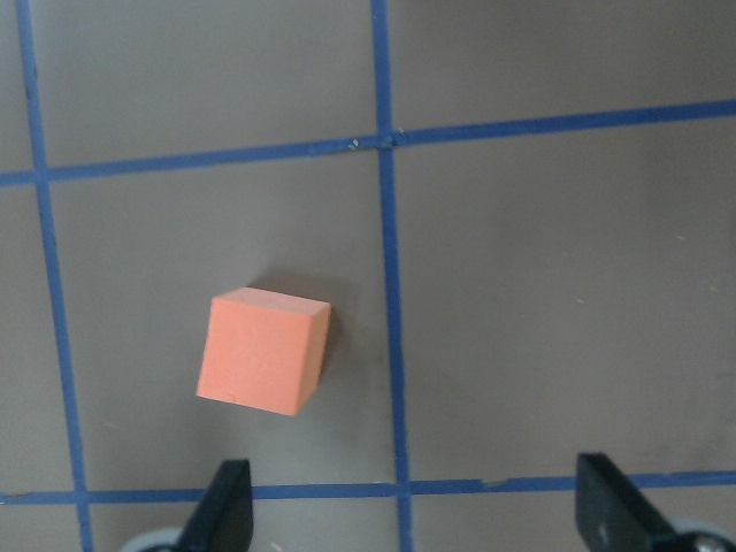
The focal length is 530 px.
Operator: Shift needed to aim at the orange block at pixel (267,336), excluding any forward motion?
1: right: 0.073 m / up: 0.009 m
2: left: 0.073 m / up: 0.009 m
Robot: 2
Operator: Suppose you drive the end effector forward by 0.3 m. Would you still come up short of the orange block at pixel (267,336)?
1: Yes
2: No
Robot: 2
